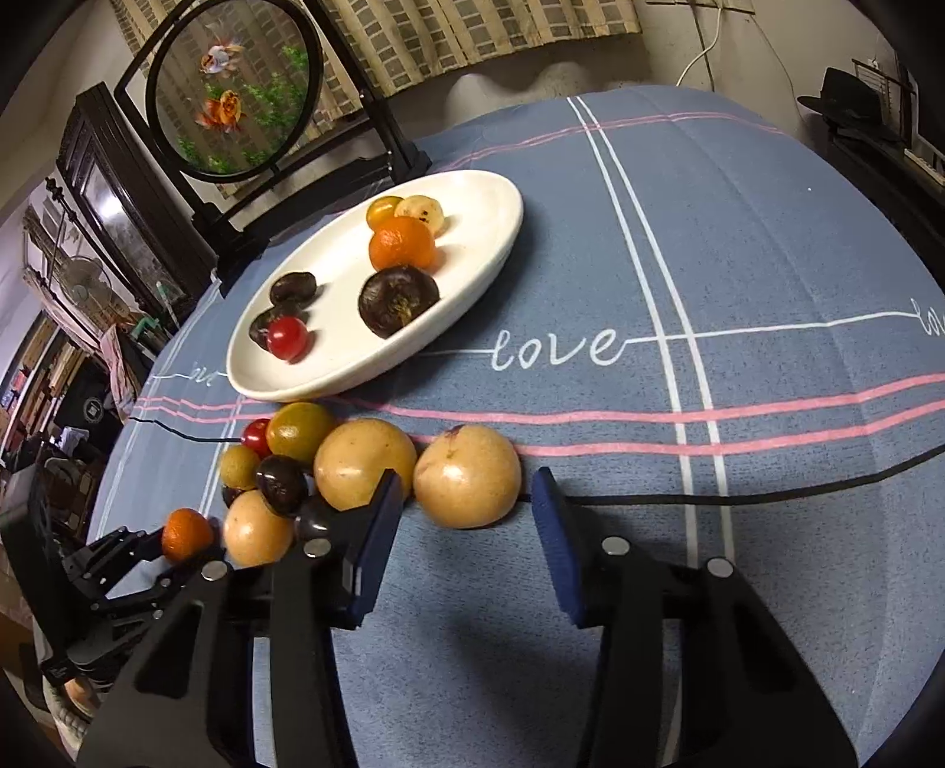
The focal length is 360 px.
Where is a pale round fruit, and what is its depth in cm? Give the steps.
Pixel: (467, 478)
Edges: (419, 502), (516, 453)
Size in pixels = √((516 − 419)² + (502 − 453)²) = 109 px
True size ≈ 4.0 cm
Depth = focal length × true size ÷ size in pixels = 360 × 4.0 ÷ 109 = 13.2 cm
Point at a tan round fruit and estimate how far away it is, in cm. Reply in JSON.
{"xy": [257, 537], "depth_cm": 14.7}
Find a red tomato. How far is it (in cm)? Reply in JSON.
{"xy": [287, 339], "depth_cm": 23.1}
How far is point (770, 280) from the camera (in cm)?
12.7
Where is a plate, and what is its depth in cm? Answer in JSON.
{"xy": [480, 204], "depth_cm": 25.9}
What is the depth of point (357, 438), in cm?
14.3
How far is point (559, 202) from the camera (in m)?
0.233
